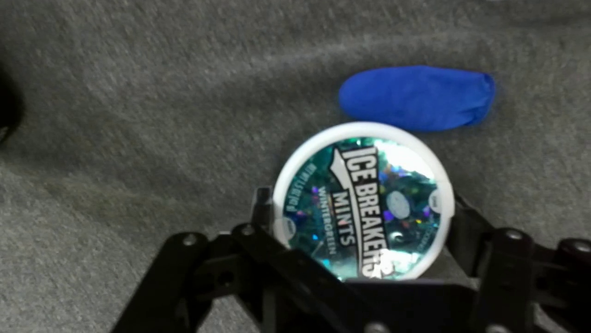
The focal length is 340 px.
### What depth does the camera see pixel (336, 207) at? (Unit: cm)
14.7 cm

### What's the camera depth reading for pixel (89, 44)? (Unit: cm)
15.2 cm

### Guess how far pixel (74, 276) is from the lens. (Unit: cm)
17.5 cm

